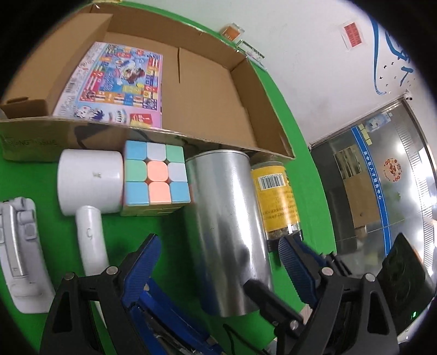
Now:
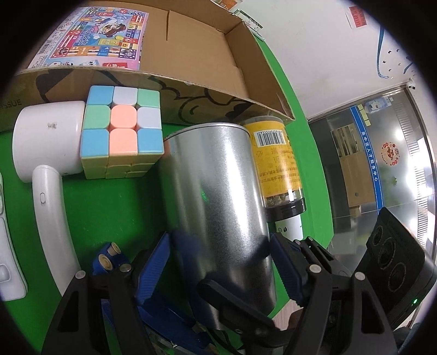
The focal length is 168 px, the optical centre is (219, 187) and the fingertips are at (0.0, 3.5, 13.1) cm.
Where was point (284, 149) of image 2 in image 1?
[284, 190]
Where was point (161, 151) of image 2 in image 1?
[188, 200]
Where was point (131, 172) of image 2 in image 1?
[160, 213]
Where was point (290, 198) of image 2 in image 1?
[289, 231]
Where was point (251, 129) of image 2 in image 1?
[255, 173]
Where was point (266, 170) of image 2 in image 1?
[268, 209]
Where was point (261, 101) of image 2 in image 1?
[265, 146]
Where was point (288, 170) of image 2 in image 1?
[287, 208]
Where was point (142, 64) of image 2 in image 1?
[163, 116]
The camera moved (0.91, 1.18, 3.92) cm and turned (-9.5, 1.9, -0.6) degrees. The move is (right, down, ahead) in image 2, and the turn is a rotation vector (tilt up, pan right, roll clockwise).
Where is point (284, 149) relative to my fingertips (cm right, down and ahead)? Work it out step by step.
In image 1: (284, 190)
Lens distortion: too large to triangulate
Estimated depth ≈ 17.7 cm
Right of the camera ≈ 7.4 cm
Down from the camera ≈ -4.3 cm
Offset = (right, down, depth) - fingertips = (7.4, -4.3, 17.7) - (0.0, 3.5, 13.1) = (7.4, -7.8, 4.6) cm
If I closed now, would that point be between the fingertips? no
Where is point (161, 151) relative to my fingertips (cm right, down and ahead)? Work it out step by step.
In image 1: (188, 200)
Lens distortion: too large to triangulate
Estimated depth ≈ 11.7 cm
Right of the camera ≈ -4.3 cm
Down from the camera ≈ -2.6 cm
Offset = (right, down, depth) - fingertips = (-4.3, -2.6, 11.7) - (0.0, 3.5, 13.1) = (-4.3, -6.1, -1.4) cm
If I closed now, would that point be between the fingertips? no
